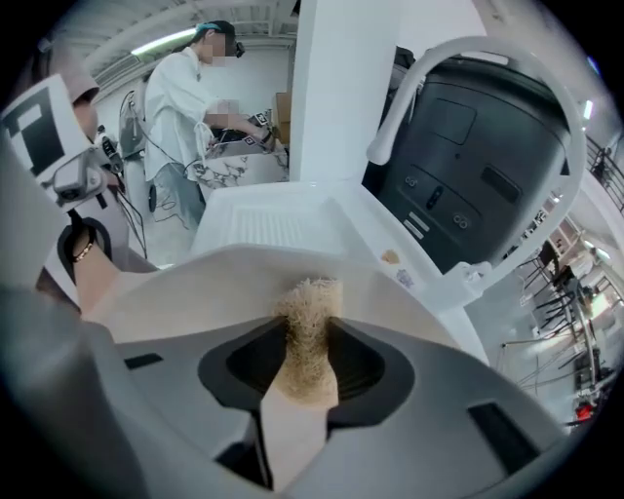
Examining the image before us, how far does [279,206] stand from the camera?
0.41 meters

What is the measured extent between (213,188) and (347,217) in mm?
683

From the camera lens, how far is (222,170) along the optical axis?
0.59m

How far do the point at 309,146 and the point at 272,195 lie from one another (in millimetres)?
178

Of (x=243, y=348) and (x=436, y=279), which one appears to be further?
(x=436, y=279)

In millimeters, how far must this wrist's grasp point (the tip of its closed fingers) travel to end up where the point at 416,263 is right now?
289

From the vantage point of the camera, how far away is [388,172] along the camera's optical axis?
0.55 m

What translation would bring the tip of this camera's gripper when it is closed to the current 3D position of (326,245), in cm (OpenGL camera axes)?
(4.5, 5.5, -25.5)

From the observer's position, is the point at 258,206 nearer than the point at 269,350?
No

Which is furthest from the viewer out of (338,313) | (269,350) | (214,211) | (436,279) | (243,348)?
(214,211)

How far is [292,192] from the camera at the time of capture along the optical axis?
1.392ft

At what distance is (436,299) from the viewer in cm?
17.8

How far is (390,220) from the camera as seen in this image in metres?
0.34

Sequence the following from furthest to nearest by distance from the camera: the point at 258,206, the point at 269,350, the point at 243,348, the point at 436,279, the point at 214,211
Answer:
the point at 258,206
the point at 214,211
the point at 436,279
the point at 269,350
the point at 243,348

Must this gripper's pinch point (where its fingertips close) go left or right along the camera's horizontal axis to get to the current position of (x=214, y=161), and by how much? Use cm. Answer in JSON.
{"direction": "left", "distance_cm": 43.3}

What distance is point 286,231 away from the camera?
1.193ft

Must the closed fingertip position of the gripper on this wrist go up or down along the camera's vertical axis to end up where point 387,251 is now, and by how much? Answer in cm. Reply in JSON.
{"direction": "up", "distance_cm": 3.9}

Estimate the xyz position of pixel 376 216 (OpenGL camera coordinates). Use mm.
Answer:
(175, 76, -365)

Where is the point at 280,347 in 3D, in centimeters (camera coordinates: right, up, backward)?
(-2.2, -7.6, -9.5)

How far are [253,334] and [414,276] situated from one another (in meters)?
0.31

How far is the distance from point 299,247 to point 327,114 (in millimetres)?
362

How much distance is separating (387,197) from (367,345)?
658 mm

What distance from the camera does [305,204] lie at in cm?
42.9

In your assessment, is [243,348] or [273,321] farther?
[273,321]

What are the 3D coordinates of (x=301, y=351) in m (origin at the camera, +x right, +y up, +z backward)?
(-0.007, -0.082, -0.100)

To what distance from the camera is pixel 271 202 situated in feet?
1.32

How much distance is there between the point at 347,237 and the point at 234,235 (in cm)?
26.8
